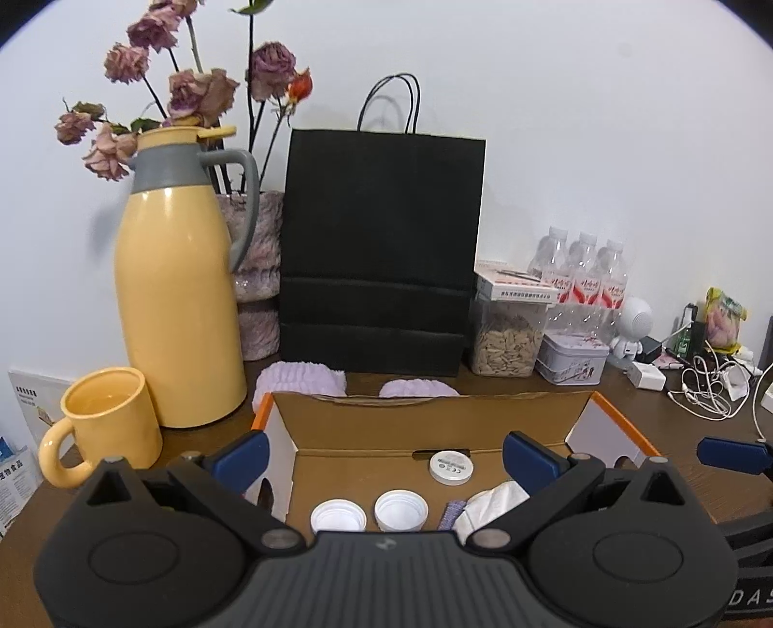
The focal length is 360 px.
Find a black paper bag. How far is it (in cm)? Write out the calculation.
Pixel: (381, 250)
Endpoints: (280, 243), (474, 259)
Size in pixels = √((474 − 280)² + (259 − 243)²) = 195 px
Actual size ≈ 24.8 cm
Distance = focal length × actual size / size in pixels = 360 × 24.8 / 195 = 45.8 cm
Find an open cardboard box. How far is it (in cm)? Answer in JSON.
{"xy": [434, 420], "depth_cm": 32.3}
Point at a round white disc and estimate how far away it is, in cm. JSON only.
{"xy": [450, 467], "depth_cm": 31.0}
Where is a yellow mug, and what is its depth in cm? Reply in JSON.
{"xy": [108, 422], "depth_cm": 23.1}
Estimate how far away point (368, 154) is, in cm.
39.6
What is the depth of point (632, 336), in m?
0.55
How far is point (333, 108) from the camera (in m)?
0.45
